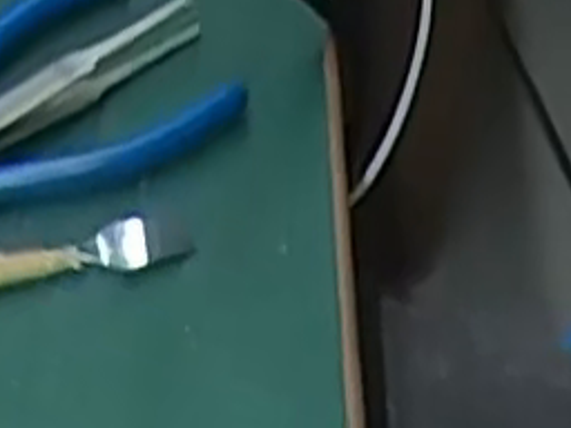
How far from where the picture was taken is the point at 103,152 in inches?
13.75

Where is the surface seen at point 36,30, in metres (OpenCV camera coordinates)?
(-0.061, -0.045, 0.359)

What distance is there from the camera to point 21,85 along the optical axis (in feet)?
1.167

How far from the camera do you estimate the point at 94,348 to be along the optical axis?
327mm

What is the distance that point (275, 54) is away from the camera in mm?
358

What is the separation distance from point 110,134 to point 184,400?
0.225 ft

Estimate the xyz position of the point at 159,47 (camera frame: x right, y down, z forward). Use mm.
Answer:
(-32, -42, 372)

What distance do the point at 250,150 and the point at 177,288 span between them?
0.135 feet

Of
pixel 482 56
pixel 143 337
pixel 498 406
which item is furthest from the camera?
pixel 482 56

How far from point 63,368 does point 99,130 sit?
0.061 meters

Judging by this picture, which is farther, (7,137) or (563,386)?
(563,386)

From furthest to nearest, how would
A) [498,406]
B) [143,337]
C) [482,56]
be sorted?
1. [482,56]
2. [498,406]
3. [143,337]

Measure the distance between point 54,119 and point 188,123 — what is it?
33 millimetres

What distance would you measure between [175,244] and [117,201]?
0.057ft

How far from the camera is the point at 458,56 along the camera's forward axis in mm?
923

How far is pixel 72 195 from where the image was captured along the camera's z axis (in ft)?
1.136

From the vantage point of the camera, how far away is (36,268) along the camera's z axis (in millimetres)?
336

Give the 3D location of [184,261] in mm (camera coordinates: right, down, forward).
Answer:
(-23, 11, 341)

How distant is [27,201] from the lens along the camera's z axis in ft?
1.131

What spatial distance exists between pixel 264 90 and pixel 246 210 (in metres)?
0.031

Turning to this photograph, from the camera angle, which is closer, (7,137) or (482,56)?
(7,137)

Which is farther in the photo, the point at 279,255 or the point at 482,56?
the point at 482,56

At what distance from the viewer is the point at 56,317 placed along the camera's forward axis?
0.330 meters
